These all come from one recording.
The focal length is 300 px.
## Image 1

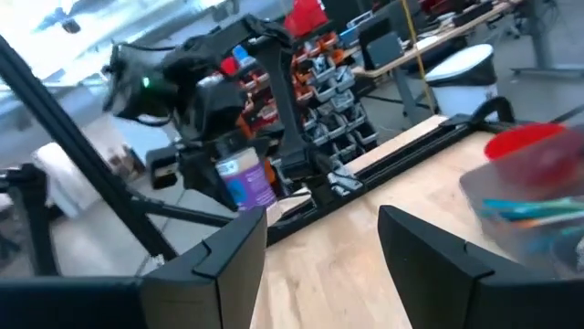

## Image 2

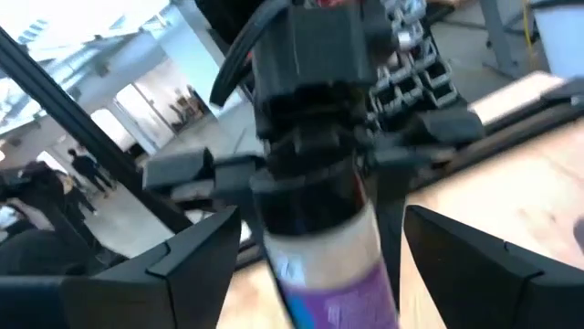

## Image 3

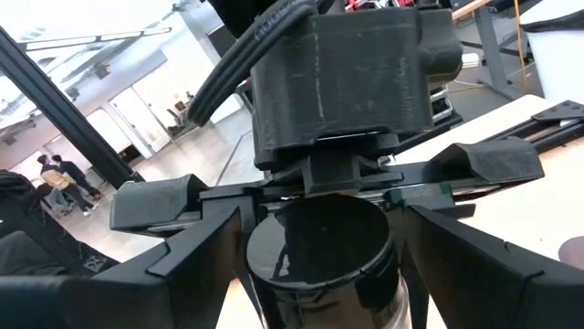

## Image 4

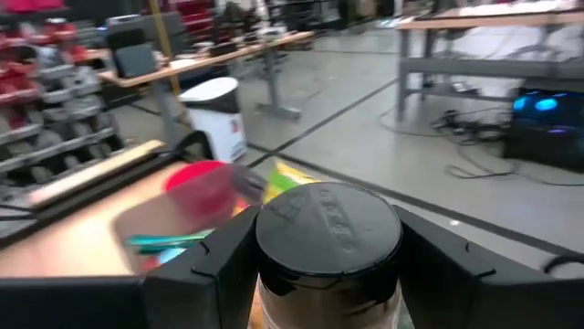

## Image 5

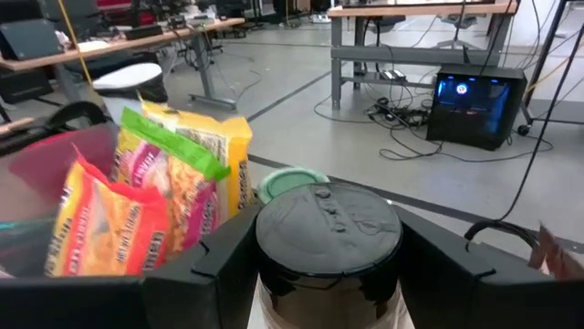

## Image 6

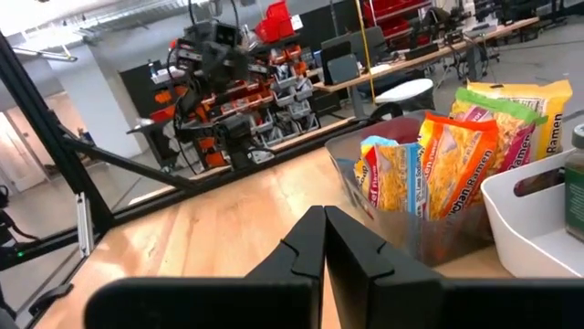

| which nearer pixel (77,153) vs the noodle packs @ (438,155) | noodle packs @ (438,155) |
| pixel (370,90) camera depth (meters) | 2.763 |
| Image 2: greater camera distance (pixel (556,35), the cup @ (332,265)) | pixel (556,35) |
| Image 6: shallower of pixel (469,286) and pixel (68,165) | pixel (469,286) |
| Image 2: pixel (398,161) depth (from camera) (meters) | 0.145 |
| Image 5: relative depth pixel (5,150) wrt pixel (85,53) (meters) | -1.381 |
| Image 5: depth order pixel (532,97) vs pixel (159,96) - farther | pixel (532,97) |
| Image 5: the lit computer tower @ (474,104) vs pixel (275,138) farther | pixel (275,138) |
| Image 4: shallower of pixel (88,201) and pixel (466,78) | pixel (88,201) |
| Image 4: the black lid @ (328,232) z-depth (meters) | 0.086 |
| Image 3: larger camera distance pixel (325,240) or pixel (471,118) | pixel (471,118) |
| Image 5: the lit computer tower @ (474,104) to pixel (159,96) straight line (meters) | 2.103 |
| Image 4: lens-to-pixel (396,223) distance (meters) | 0.088 |
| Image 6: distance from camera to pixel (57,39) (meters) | 4.593 |
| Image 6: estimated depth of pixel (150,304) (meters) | 0.035 |
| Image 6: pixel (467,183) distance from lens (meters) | 0.289 |
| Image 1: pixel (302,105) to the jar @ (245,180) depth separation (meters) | 1.969 |
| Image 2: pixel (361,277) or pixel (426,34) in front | pixel (361,277) |
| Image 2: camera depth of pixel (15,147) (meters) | 4.354 |
